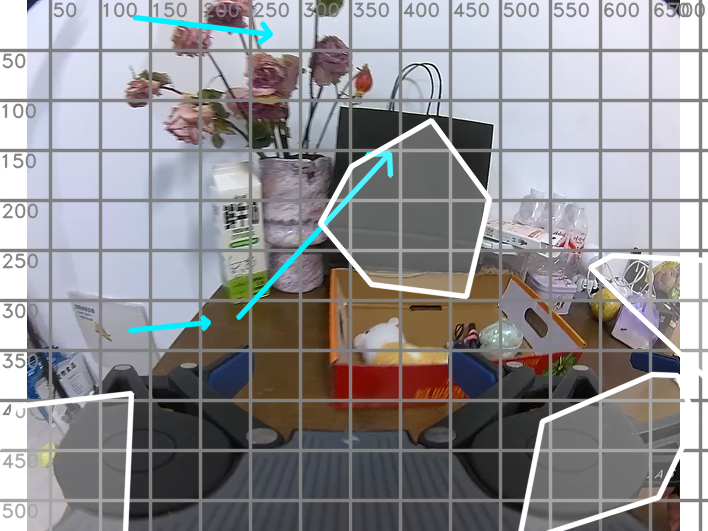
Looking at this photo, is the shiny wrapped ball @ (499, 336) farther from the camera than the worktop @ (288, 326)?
No.
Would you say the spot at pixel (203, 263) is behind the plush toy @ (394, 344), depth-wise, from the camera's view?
Yes.
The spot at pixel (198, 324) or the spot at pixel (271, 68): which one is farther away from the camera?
The spot at pixel (198, 324).
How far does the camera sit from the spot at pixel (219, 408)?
68 millimeters.
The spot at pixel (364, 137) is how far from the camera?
439 millimeters.
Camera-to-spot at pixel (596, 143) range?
479 millimeters.
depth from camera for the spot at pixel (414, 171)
453 millimeters.
